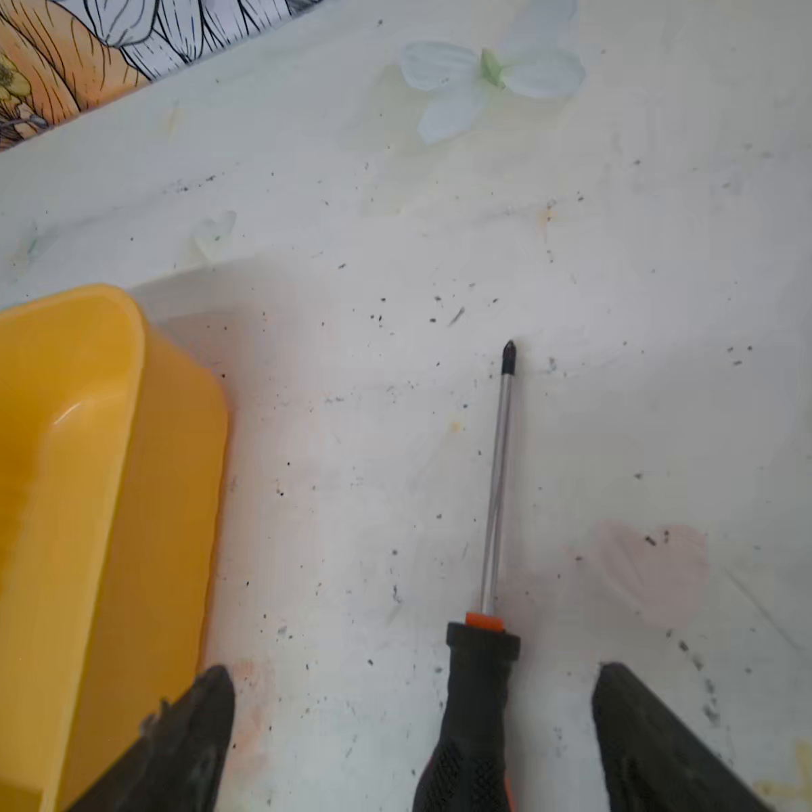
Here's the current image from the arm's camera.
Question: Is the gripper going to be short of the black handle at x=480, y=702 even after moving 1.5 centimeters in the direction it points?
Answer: yes

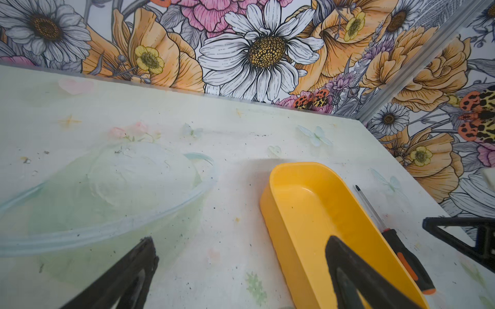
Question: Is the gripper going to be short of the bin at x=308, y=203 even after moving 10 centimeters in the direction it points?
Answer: yes

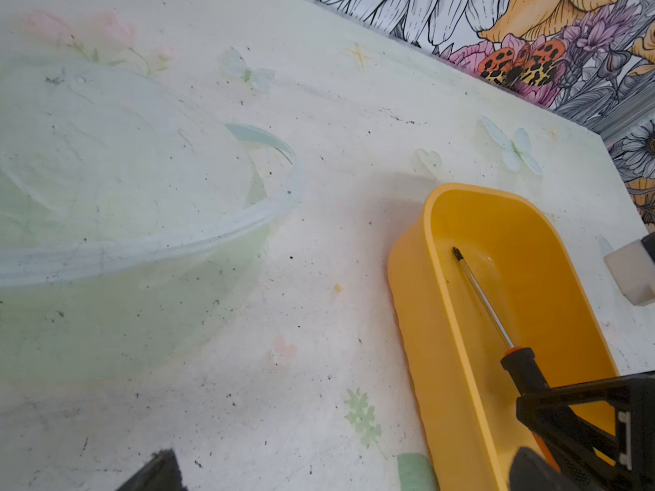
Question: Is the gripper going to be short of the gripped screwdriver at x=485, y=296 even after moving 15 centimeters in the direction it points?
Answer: yes

